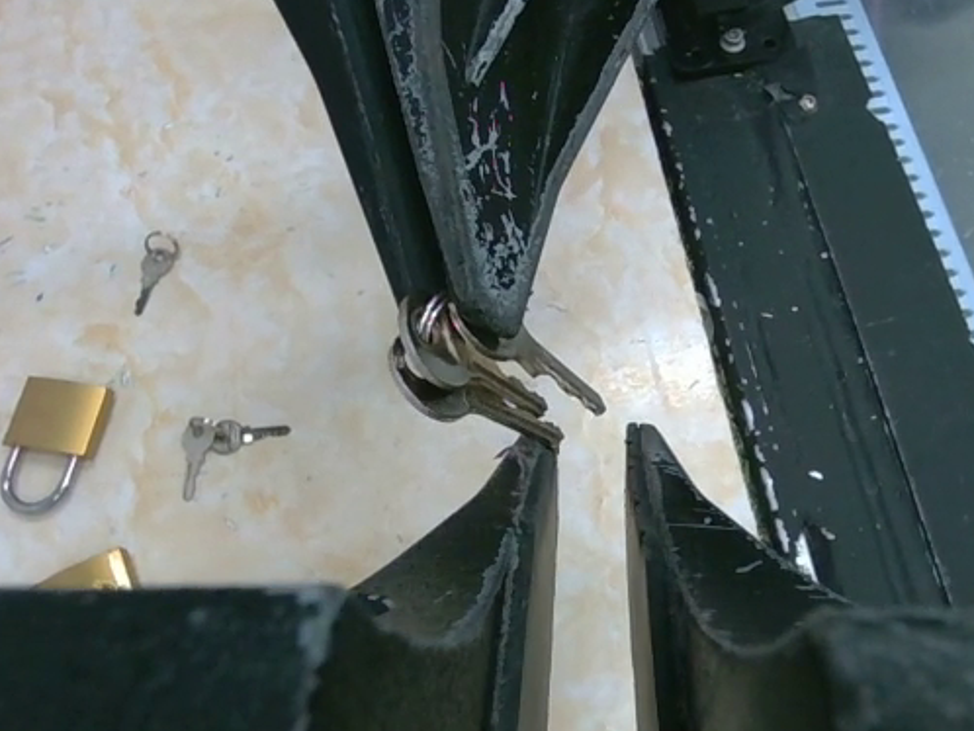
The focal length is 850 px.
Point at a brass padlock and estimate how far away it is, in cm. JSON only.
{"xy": [61, 415], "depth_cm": 36.0}
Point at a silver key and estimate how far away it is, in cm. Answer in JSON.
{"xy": [159, 245], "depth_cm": 40.5}
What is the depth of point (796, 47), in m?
0.456
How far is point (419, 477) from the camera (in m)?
0.367
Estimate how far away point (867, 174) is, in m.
0.427
